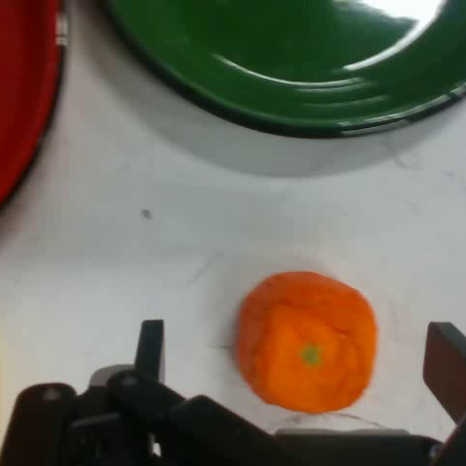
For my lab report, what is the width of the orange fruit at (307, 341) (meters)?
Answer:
0.063 meters
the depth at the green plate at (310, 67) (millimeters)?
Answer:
284 millimeters
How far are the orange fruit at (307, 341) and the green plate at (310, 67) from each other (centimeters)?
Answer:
13.2 centimeters
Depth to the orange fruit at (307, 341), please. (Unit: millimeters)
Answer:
237 millimeters
